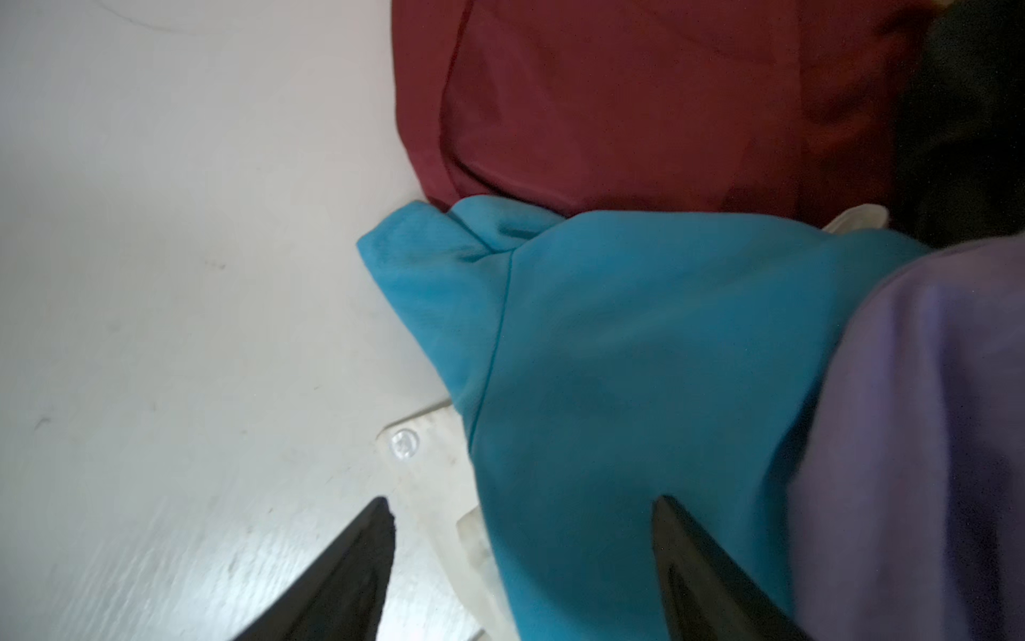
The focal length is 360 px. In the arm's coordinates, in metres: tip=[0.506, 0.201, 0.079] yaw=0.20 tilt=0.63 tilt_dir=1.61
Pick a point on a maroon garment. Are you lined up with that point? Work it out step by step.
Maroon garment: at (609, 110)
Spot straight below the gripper: (510, 497)
Gap right in the picture ≈ 0.044 m
Gap up in the picture ≈ 0.136 m
Picture right, in the arm's axes = (cos(yaw), sin(yaw)) = (cos(0.20), sin(0.20)) = (0.980, 0.199)
Picture up, in the arm's axes = (-sin(yaw), cos(yaw)) = (-0.199, 0.980)
Move = gap right · picture right + gap up · picture up = 0.044 · (0.980, 0.199) + 0.136 · (-0.199, 0.980) = (0.016, 0.142) m
Target = tip + move = (0.506, 0.201) + (0.016, 0.142) = (0.522, 0.343) m
Distance to move = √(0.016² + 0.142²) = 0.143 m
Lined up (within 0.02 m)? 0.143 ≥ 0.02, so no
